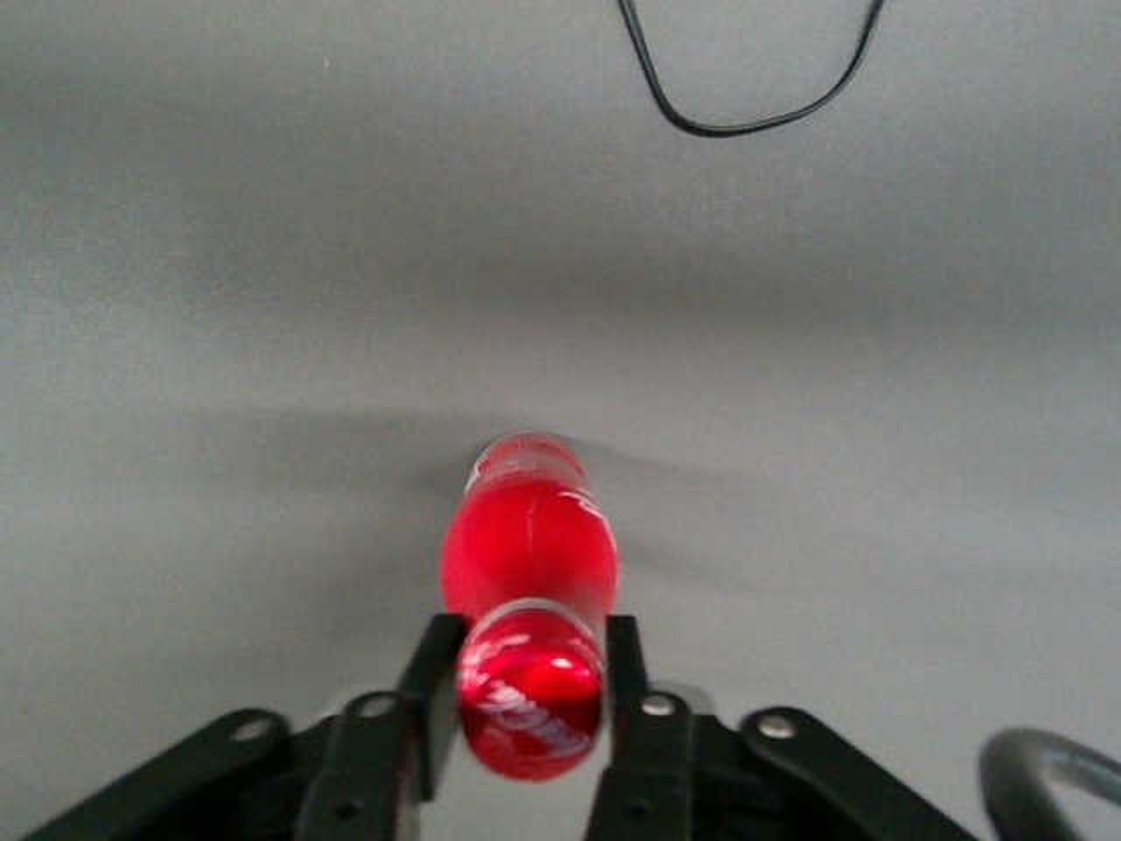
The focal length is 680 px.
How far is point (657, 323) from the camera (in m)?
0.288
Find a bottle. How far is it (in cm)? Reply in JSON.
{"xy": [531, 556], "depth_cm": 15.9}
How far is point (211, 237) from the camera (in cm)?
28.1
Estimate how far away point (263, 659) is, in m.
0.302
